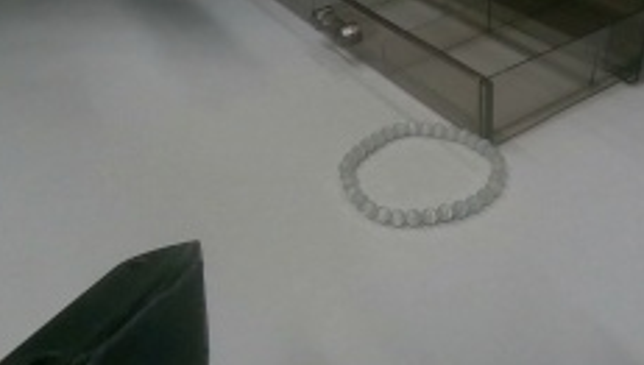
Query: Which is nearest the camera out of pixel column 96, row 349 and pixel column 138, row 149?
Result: Pixel column 96, row 349.
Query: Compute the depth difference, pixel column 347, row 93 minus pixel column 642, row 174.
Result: 0.075 m.
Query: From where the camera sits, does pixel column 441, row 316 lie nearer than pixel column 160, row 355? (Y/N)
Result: N.
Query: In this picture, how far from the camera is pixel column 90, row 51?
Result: 0.369 m.
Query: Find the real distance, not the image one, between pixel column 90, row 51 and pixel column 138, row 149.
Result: 0.118 m.
